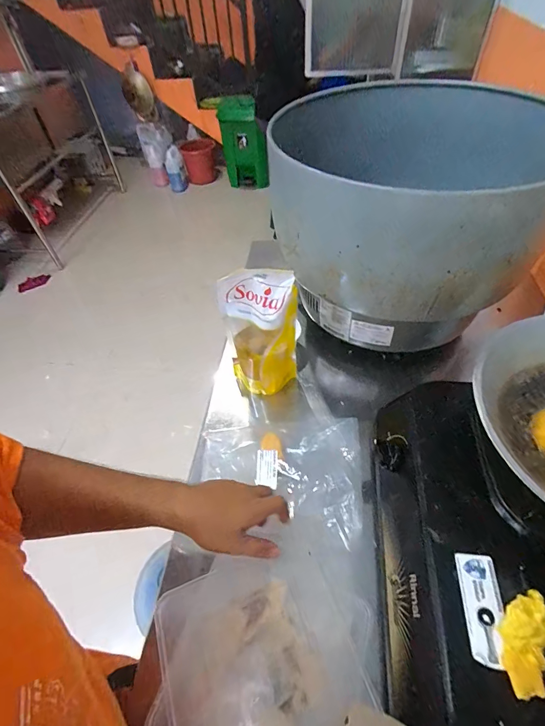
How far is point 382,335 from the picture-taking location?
656 millimetres

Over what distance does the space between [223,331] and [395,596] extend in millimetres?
455

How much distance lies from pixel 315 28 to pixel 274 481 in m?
1.856

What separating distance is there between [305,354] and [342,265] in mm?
291

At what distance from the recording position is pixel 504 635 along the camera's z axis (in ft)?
1.161

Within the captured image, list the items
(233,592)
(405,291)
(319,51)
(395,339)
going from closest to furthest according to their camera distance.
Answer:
(233,592)
(405,291)
(395,339)
(319,51)

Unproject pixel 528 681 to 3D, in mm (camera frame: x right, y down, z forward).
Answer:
(234, 292, 332)

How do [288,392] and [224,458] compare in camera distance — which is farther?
[288,392]

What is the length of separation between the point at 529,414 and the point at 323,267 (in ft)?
1.139

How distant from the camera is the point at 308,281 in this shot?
0.635m

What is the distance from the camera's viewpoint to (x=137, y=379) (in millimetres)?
675

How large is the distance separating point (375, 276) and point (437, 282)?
8.4 cm

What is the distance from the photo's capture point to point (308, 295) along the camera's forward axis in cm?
69.8

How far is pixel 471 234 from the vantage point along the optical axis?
44.4cm

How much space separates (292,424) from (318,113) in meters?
0.581

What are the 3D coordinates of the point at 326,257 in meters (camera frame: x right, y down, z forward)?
(0.083, -0.162, 0.558)

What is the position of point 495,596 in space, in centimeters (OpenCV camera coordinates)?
(23.5, 24.6, 38.3)

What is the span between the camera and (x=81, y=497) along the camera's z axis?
0.353 meters

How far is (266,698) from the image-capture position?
0.369 m

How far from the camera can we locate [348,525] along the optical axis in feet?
1.695

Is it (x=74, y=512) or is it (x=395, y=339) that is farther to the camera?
(x=395, y=339)

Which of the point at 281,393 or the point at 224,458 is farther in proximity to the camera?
the point at 281,393

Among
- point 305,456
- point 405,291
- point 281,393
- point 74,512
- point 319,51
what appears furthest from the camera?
point 319,51
